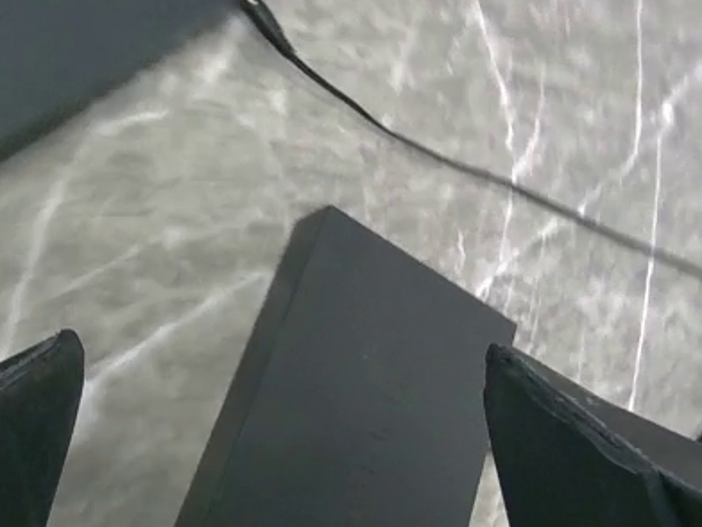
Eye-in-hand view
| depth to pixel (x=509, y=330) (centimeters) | 29.1 |
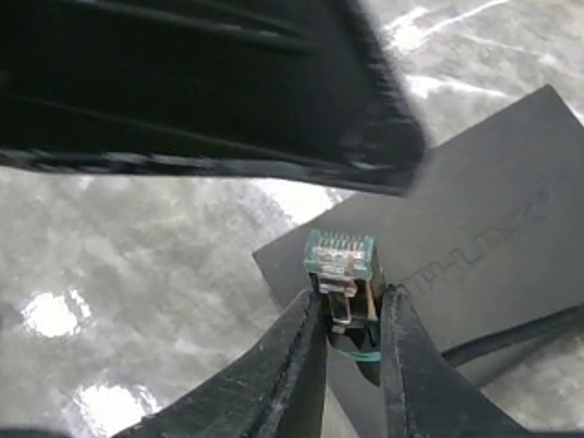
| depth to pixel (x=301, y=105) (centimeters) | 11.9 |
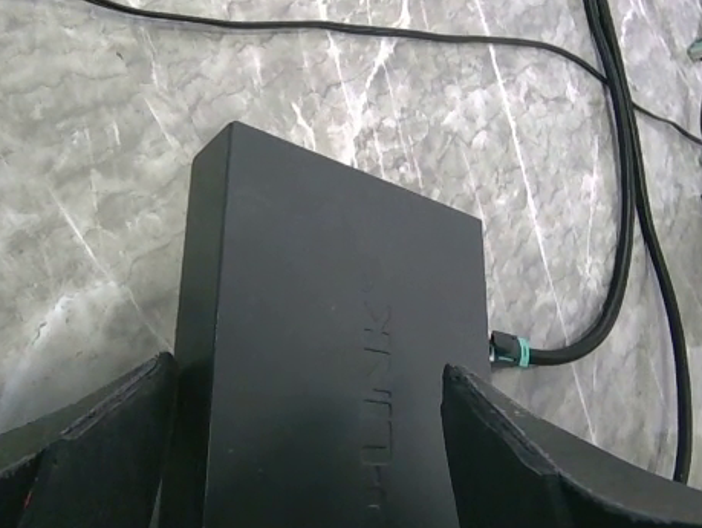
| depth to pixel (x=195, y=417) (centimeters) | 13.2 |
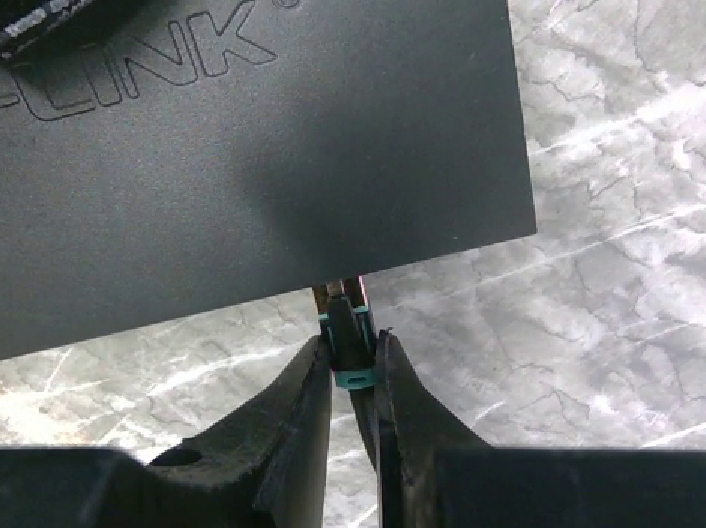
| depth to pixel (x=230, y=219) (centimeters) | 12.1 |
